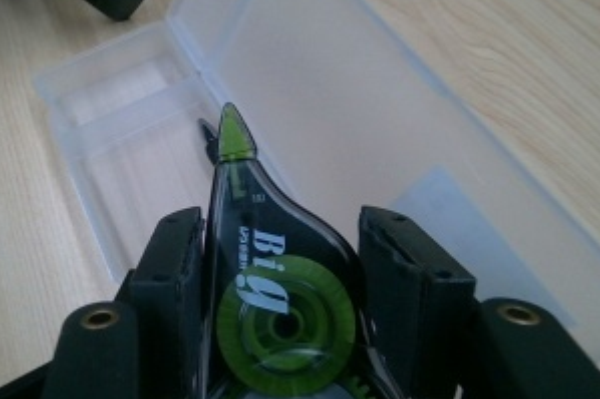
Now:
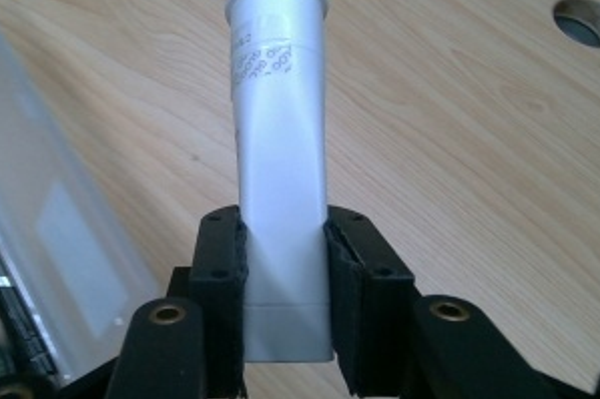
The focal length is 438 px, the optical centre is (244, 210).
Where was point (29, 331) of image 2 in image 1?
hidden
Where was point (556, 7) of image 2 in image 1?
out of view
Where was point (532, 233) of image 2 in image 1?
out of view
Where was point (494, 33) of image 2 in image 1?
out of view
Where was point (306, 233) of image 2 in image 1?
out of view
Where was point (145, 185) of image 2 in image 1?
[443, 230]
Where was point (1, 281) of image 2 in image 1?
hidden
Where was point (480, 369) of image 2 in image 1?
on the gripper
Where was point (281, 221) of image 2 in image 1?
out of view
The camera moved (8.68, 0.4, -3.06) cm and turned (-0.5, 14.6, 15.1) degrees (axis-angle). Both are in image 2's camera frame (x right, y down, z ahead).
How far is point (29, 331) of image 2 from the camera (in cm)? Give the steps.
Match in image 1: hidden, so can't triangulate
Depth ≈ 19.2 cm
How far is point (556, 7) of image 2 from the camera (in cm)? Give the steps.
Match in image 1: out of view, so can't triangulate
Depth ≈ 31.4 cm
